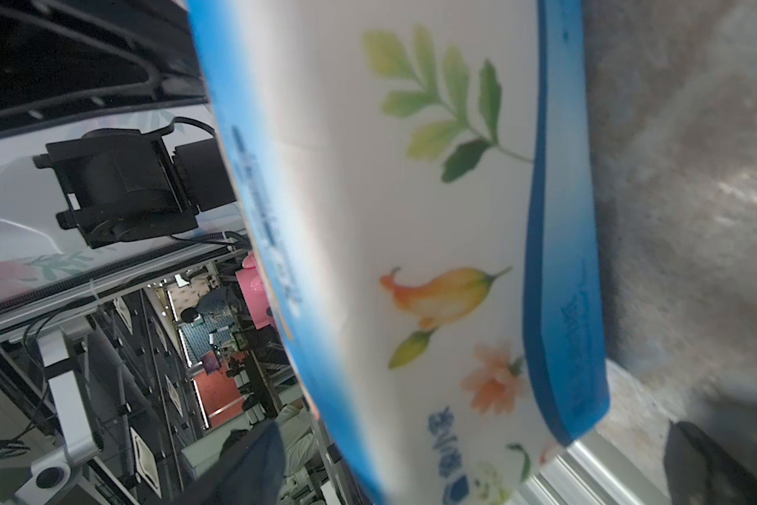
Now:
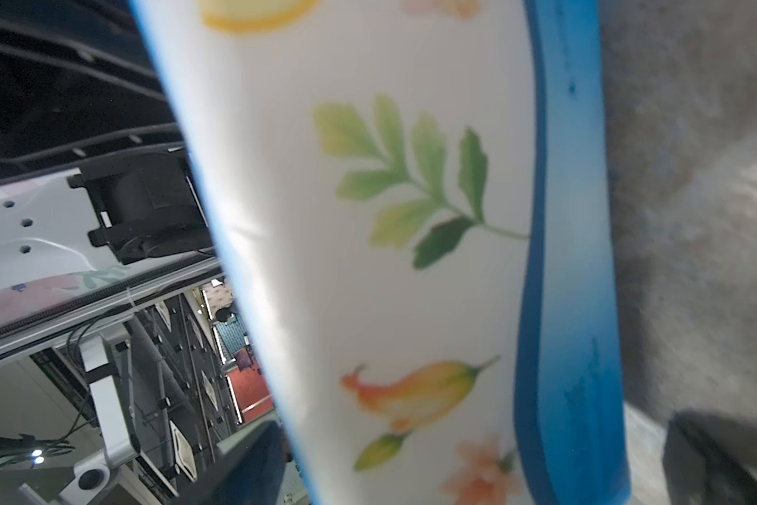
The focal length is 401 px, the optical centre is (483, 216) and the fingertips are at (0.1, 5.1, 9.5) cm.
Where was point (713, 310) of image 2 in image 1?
[662, 243]
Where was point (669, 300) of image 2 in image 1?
[626, 239]
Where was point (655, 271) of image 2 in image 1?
[615, 214]
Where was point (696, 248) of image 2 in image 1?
[649, 188]
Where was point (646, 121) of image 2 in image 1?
[607, 76]
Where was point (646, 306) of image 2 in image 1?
[608, 247]
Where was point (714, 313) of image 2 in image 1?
[663, 245]
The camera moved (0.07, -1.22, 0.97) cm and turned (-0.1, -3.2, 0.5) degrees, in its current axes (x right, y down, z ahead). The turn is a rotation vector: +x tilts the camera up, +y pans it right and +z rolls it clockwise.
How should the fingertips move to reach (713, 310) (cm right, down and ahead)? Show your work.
Match in image 1: (662, 243)
Lens distortion: small
With the camera's turn undone = (662, 243) rotated by (0.1, 3.2, -0.5) degrees = (690, 241)
Parallax in y = 241 - 310 = -69 px
Pixels from centre = 241 - 216 = 25 px
Depth = (focal length * move down - pixels from centre * move ahead) / parallax = (401 * (-1.22) - 25 * 0.97) / (-69) = (-489.22 - 24.25) / (-69) = -513.47 / (-69) = 7.4 cm
Right of the camera = (x - centre x) * depth / focal length = (713 - 483) * 7.4 / 401 = 4.2 cm
Down from the camera = (y - centre y) * depth / focal length = (310 - 216) * 7.4 / 401 = 1.7 cm
From the fingertips = (right, down, depth) - fingertips = (4.2, 1.7, 7.4) - (0.1, 5.1, 9.5) = (4.1, -3.4, -2.1) cm
Would closing now pinch that exact spot? no
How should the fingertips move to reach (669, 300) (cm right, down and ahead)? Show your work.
Match in image 1: (626, 239)
Lens distortion: small
With the camera's turn undone = (626, 239) rotated by (0.1, 3.2, -0.5) degrees = (652, 237)
Parallax in y = 237 - 300 = -63 px
Pixels from centre = 237 - 216 = 21 px
Depth = (focal length * move down - pixels from centre * move ahead) / parallax = (401 * (-1.22) - 21 * 0.97) / (-63) = (-489.22 - 20.37) / (-63) = -509.59 / (-63) = 8.1 cm
Right of the camera = (x - centre x) * depth / focal length = (669 - 483) * 8.1 / 401 = 3.8 cm
Down from the camera = (y - centre y) * depth / focal length = (300 - 216) * 8.1 / 401 = 1.7 cm
From the fingertips = (right, down, depth) - fingertips = (3.8, 1.7, 8.1) - (0.1, 5.1, 9.5) = (3.7, -3.4, -1.4) cm
Would closing now pinch that exact spot? no
